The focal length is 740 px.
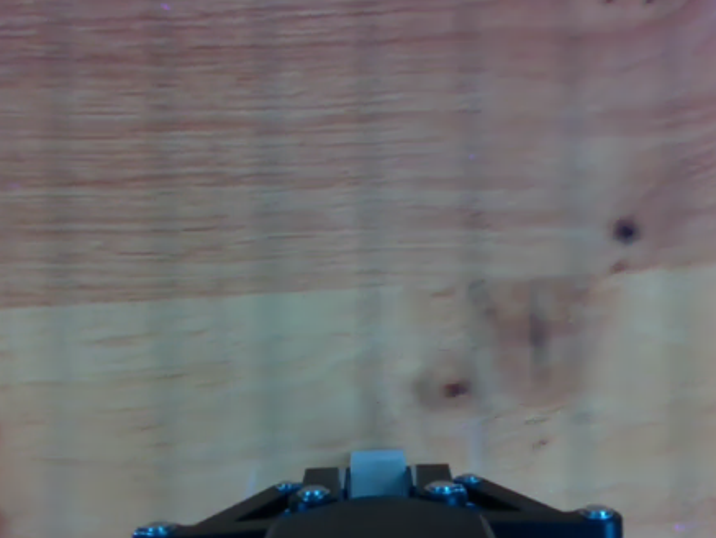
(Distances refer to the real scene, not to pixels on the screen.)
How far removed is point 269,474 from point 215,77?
0.157 m

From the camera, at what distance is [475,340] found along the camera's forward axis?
0.950 feet

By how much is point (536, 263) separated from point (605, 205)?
1.41 inches

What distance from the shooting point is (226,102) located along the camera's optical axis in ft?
0.970

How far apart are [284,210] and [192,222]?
0.118ft

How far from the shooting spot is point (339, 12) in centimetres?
29.8

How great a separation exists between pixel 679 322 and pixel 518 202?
0.260 feet

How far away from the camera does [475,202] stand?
293 mm

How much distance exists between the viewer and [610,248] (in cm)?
29.1

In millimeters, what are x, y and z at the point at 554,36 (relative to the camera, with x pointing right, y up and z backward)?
(79, 92, -296)

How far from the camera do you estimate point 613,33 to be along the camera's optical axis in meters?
0.296

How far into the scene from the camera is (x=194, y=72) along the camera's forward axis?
0.296m

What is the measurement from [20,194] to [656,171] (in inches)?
9.83

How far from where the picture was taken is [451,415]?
0.288 metres

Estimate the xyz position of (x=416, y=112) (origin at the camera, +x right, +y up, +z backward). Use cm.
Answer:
(2.3, 6.2, -29.5)

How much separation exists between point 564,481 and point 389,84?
171 mm

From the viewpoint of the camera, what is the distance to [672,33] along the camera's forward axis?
0.972ft

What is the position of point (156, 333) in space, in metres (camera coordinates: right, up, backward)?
(-0.078, -0.025, -0.290)
